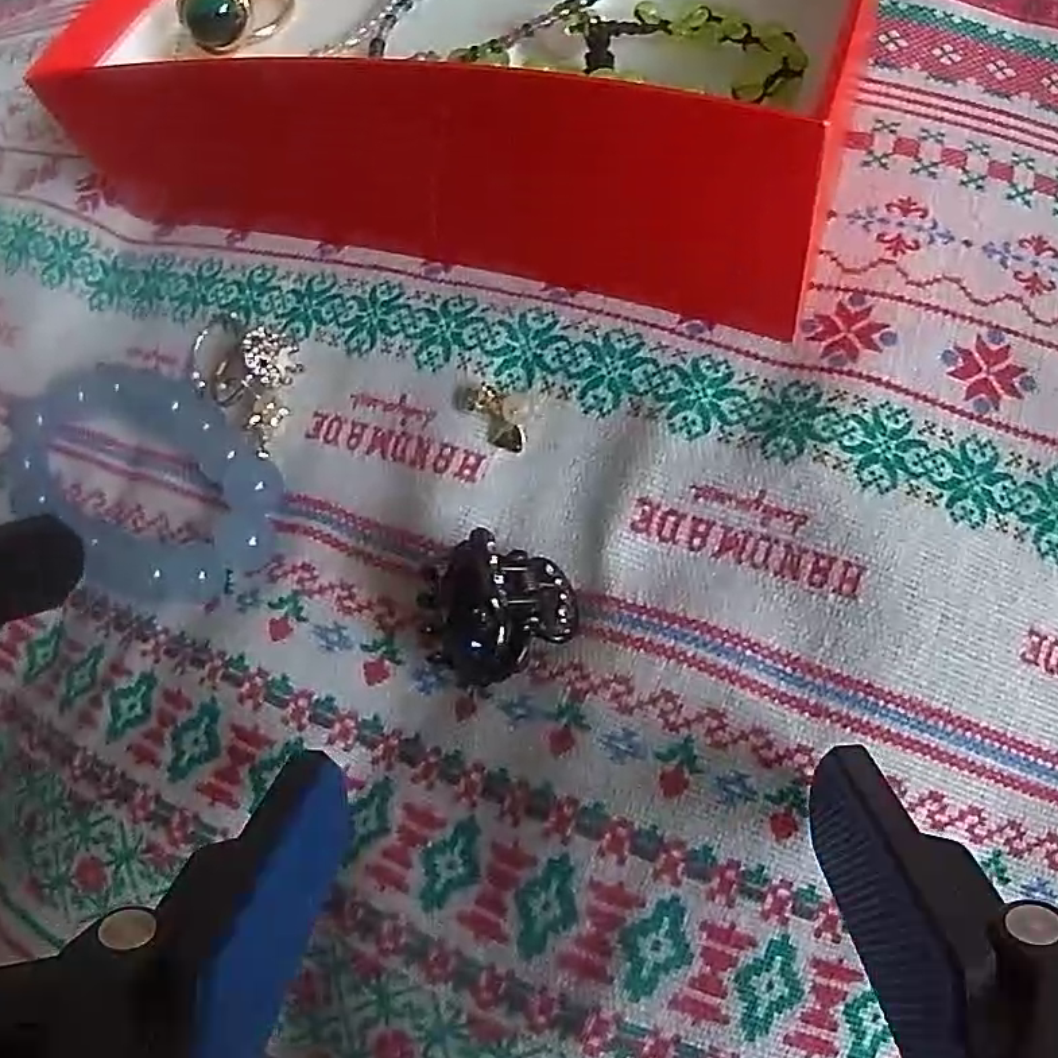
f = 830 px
object width the dark hair clip ... 2.3cm
